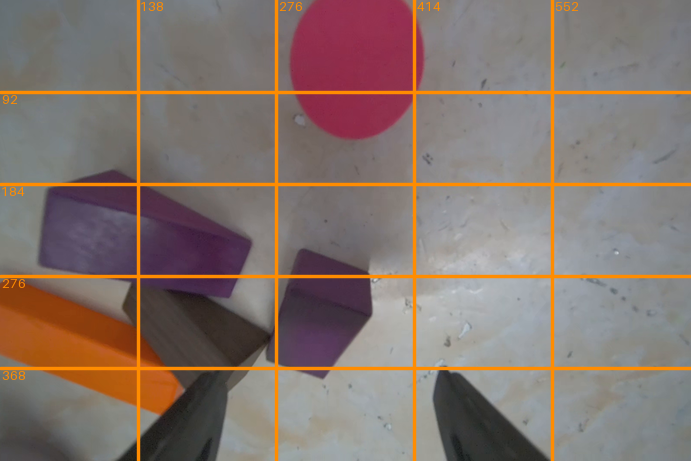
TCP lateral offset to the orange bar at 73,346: 10.8cm left
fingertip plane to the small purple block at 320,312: 1.0cm
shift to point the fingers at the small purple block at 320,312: 0.0cm left, 1.8cm up
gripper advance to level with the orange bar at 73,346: 2.6cm
